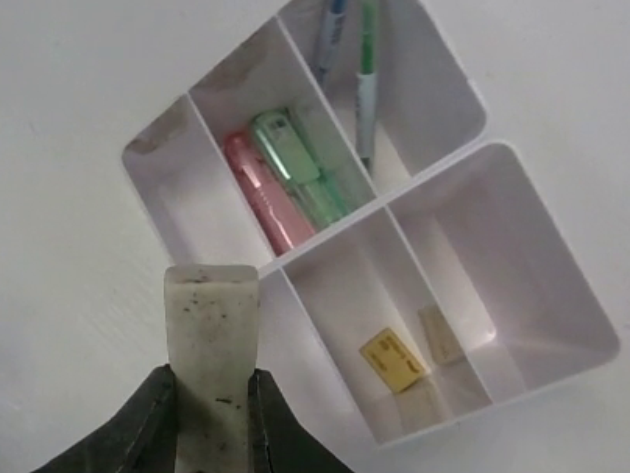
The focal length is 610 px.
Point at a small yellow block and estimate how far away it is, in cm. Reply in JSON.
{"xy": [384, 352], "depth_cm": 34.8}
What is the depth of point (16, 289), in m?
0.392
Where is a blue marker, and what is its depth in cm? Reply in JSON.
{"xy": [332, 27], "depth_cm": 28.1}
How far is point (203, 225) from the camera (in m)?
0.377
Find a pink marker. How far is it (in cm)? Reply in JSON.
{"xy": [287, 230], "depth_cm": 35.5}
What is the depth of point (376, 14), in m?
0.261
